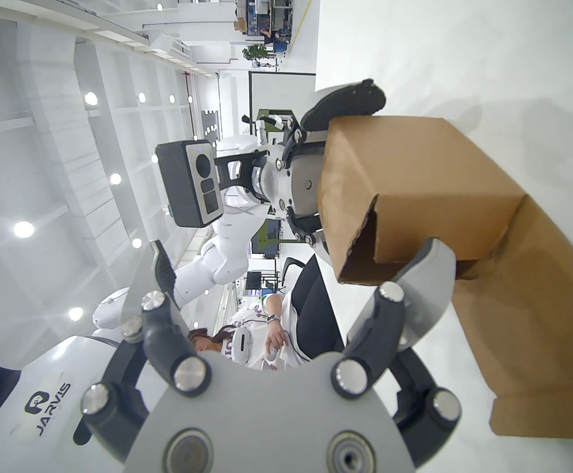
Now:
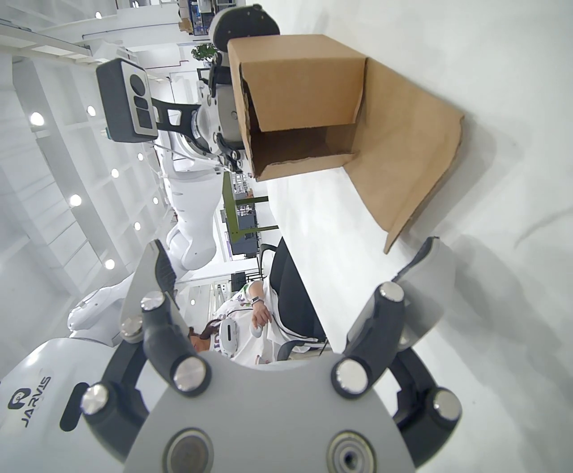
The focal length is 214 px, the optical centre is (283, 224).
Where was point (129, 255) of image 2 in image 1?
[155, 238]
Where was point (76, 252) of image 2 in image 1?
[109, 227]
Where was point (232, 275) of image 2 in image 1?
[248, 273]
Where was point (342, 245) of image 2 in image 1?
hidden
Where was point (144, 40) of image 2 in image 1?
[199, 35]
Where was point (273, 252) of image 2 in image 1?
[299, 269]
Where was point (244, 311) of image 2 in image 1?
[259, 322]
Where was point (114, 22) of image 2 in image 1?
[173, 15]
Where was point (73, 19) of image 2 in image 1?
[136, 8]
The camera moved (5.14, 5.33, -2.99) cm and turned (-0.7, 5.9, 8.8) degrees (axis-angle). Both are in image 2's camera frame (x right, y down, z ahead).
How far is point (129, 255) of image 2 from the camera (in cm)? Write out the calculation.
Match in image 1: (155, 238)
Lens distortion: too large to triangulate
Depth by eye ≈ 514.5 cm
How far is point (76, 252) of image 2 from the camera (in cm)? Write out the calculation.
Match in image 1: (109, 227)
Lens distortion: too large to triangulate
Depth by eye ≈ 401.5 cm
